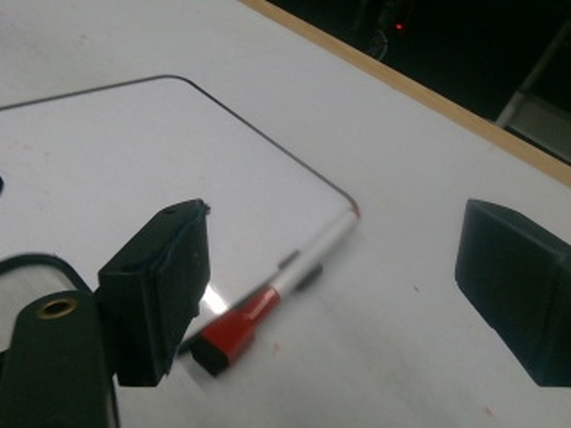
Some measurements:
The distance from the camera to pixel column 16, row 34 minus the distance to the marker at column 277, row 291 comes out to 13.1 centimeters.
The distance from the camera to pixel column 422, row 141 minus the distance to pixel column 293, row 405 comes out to 18.2 centimeters.
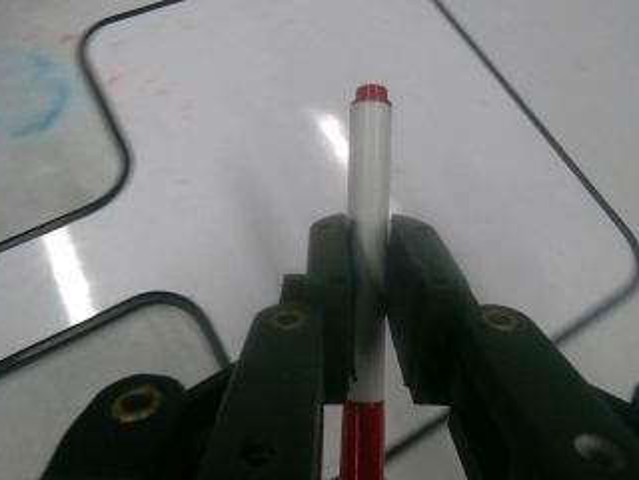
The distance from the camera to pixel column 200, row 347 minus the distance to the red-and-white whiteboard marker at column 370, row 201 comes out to 4.8 centimeters.
